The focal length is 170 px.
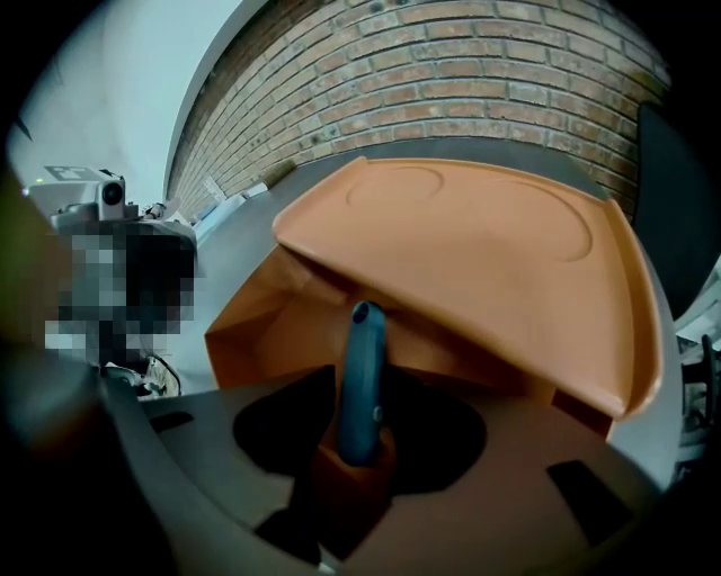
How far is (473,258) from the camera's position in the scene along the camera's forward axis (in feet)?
0.233

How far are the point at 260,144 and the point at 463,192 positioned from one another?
1024 mm

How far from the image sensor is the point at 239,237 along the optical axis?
394 millimetres

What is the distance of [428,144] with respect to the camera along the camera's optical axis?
37.4cm

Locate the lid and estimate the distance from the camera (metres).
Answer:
(484, 242), 0.073 metres

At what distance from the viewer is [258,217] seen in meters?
0.428

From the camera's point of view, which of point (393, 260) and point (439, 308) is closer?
point (439, 308)

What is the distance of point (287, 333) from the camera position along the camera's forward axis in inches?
6.02

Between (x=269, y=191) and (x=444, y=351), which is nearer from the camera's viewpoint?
(x=444, y=351)

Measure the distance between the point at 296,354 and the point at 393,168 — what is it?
0.648 feet

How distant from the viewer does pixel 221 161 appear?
81.1 centimetres

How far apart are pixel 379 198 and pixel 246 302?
0.476ft

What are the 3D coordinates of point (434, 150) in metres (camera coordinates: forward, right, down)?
(0.339, 0.186, -0.340)

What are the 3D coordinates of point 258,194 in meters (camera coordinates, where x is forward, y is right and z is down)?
(0.637, -0.452, -0.408)

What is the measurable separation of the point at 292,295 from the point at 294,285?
0.012 meters

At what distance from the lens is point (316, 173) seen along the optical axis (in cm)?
49.2

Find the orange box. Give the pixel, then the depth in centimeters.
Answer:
(272, 309), 15.9 centimeters

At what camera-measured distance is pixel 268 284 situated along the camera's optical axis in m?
0.149
